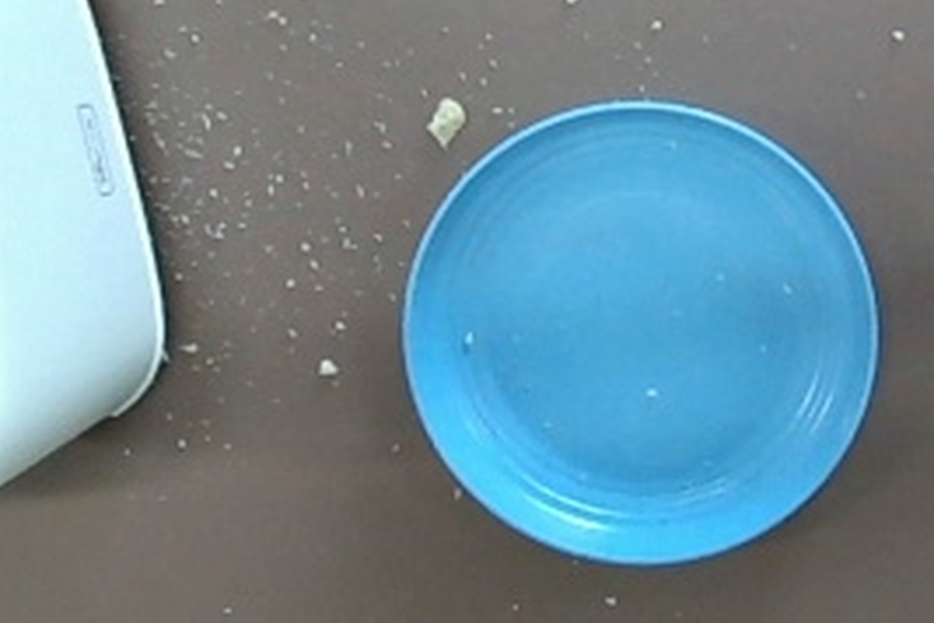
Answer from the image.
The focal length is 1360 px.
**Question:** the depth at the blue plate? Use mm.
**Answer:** Its depth is about 584 millimeters.

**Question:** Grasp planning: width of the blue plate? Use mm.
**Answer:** About 197 millimeters, judging by the image.

